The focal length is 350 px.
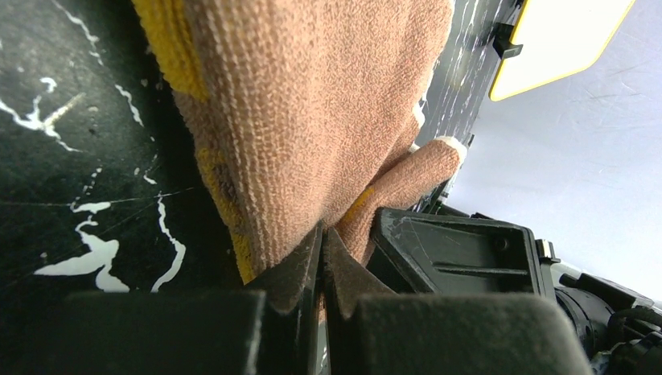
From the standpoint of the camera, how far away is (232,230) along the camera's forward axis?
90mm

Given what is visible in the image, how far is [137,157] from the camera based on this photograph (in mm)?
65

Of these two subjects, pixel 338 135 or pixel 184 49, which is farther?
pixel 338 135

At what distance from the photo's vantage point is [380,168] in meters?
0.168

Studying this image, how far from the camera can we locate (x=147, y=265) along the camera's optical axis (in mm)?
77

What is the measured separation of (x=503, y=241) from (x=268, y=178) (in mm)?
147

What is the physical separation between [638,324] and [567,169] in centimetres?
57.9

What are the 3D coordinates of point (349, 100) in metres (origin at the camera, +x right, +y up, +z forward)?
(0.006, 0.027, 0.107)

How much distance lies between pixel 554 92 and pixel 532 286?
2.099 feet

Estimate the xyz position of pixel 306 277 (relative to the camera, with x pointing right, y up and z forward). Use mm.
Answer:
(-6, -23, 90)

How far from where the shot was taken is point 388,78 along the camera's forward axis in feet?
0.407

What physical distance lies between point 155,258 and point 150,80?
0.133 ft

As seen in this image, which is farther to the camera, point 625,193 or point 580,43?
point 625,193

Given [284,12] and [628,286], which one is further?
[628,286]

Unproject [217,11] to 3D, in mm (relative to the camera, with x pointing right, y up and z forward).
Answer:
(-17, 26, 51)

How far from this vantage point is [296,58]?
6.8 cm

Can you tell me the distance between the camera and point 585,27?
1.572 feet

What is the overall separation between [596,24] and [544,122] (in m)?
0.244

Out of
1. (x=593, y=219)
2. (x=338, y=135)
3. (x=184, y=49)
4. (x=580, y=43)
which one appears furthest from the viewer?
(x=593, y=219)

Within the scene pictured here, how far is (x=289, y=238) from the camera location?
101 millimetres

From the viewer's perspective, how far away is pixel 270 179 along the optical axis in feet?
0.262

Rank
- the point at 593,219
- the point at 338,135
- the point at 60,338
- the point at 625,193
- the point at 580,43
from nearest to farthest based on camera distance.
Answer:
1. the point at 60,338
2. the point at 338,135
3. the point at 580,43
4. the point at 625,193
5. the point at 593,219

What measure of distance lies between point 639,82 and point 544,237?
372 mm
